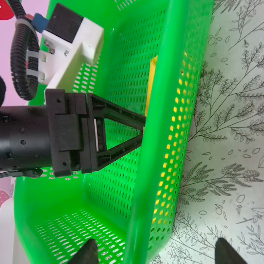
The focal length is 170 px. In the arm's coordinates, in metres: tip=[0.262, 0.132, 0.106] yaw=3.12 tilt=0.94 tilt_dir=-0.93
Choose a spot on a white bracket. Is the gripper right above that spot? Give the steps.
White bracket: pixel (77, 52)
Going straight down, the gripper lands at: (218, 224)
Error right in the picture ≈ -0.079 m
Error up in the picture ≈ 0.149 m
Picture right, in the arm's axes = (cos(yaw), sin(yaw)) = (cos(3.12), sin(3.12)) = (-1.000, 0.022)
Picture up, in the arm's axes = (-sin(yaw), cos(yaw)) = (-0.022, -1.000)
Move = error right * picture right + error up * picture up = -0.079 * (-1.000, 0.022) + 0.149 * (-0.022, -1.000) = (0.076, -0.151) m
New position = tip + move = (0.262, 0.132) + (0.076, -0.151) = (0.338, -0.019) m
Distance to move = sqrt(0.076^2 + (-0.151)^2) = 0.169 m
Lined up (within 0.02 m)? 0.169 >= 0.02, so no
